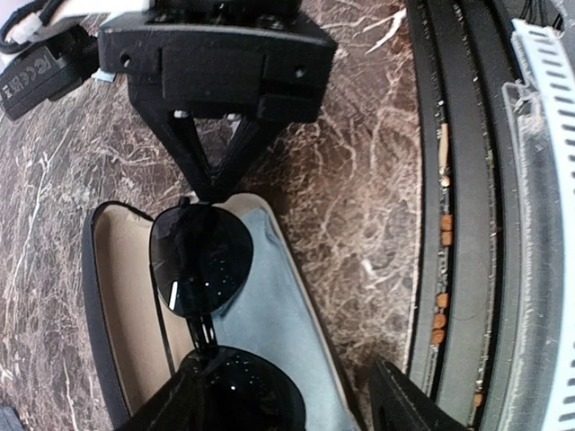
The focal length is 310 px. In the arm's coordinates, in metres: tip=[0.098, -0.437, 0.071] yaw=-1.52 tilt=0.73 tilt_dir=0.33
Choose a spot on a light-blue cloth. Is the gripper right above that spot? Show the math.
Light-blue cloth: pixel (268, 322)
Where the gripper would land: (309, 358)
Gap right in the picture ≈ -0.021 m
Gap up in the picture ≈ 0.016 m
Picture right, in the arm's axes = (cos(yaw), sin(yaw)) = (cos(-1.52), sin(-1.52)) = (0.051, -0.999)
Picture up, in the arm's axes = (-sin(yaw), cos(yaw)) = (0.999, 0.051)
Move = gap right · picture right + gap up · picture up = -0.021 · (0.051, -0.999) + 0.016 · (0.999, 0.051) = (0.015, 0.022) m
Target = tip + move = (0.098, -0.437) + (0.015, 0.022) = (0.113, -0.415) m
Length of the move = √(0.015² + 0.022²) = 0.027 m
Lined up (within 0.02 m)? 0.027 ≥ 0.02, so no
